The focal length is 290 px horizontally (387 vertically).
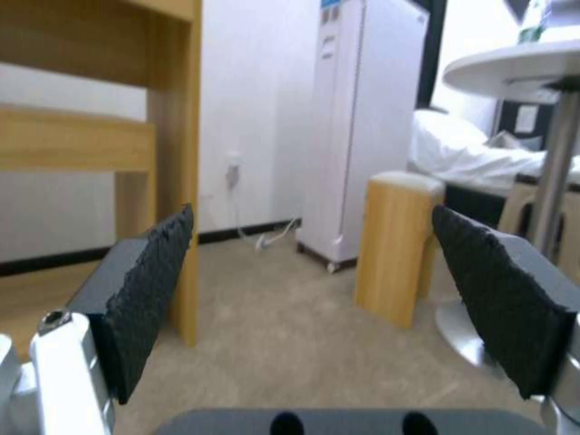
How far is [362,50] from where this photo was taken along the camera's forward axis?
1263 millimetres

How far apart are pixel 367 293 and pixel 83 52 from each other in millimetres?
1137

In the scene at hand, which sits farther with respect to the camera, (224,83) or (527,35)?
(224,83)

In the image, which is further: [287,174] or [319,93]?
[287,174]

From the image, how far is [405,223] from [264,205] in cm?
99.0

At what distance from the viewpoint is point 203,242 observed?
5.252 ft

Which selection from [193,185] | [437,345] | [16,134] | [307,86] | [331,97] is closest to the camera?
[16,134]

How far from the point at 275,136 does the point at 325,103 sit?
1.569ft

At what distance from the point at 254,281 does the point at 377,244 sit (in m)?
0.544

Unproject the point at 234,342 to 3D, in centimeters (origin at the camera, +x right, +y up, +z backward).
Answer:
(-18.2, -29.7, -92.5)

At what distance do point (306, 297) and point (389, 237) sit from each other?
0.386 m

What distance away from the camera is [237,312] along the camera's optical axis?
3.502ft

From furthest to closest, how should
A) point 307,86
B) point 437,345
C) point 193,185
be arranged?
point 307,86 > point 437,345 > point 193,185

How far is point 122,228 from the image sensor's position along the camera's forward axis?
935 mm

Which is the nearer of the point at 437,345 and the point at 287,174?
the point at 437,345

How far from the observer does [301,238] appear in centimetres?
162.0

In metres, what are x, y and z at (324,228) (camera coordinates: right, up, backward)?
(0.162, -0.043, -1.484)

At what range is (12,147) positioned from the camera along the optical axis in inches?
22.42

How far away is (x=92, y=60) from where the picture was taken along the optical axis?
0.854 metres

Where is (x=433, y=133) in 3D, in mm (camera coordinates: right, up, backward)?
(1083, 483, -2238)

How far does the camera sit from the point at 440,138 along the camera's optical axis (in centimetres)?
219.8

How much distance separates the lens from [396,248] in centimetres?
109.4

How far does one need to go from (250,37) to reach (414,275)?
122.4 centimetres
